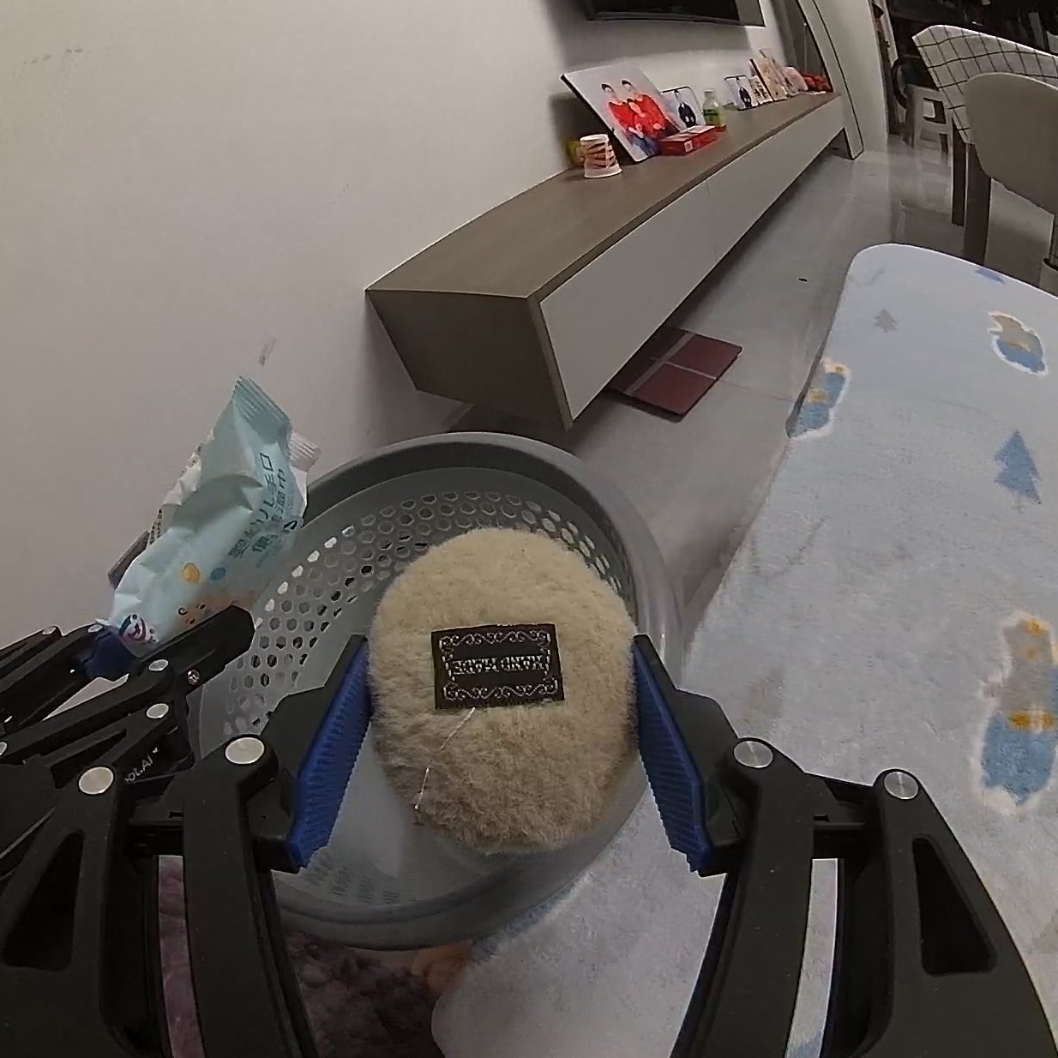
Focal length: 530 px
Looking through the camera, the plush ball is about 101 millimeters away.
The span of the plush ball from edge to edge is 55 millimeters.
